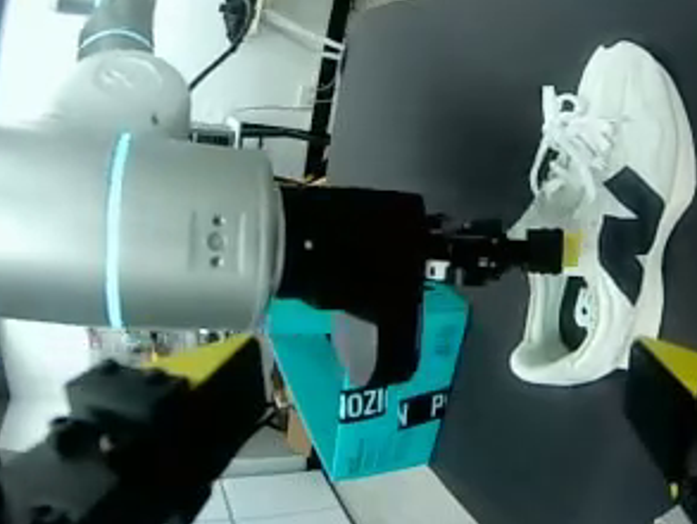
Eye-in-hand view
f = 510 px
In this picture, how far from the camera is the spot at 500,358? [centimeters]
57.2 centimeters.
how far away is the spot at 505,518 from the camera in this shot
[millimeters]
559 millimeters.
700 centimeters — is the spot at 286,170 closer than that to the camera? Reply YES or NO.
YES.
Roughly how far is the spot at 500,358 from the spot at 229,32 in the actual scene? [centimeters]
278.5 centimeters.
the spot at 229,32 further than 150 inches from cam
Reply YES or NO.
NO.
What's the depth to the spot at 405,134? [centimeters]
79.2 centimeters.
